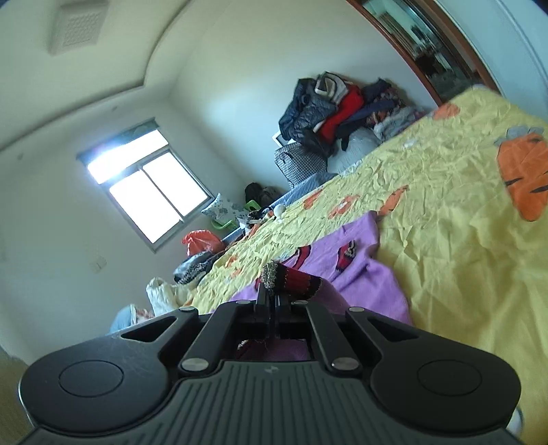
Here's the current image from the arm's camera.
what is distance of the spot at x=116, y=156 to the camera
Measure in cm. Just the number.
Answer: 260
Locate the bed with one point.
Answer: x=445, y=212
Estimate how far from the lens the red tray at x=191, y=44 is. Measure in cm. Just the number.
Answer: Not found
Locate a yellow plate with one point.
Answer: Not found
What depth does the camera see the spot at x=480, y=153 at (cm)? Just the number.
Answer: 29
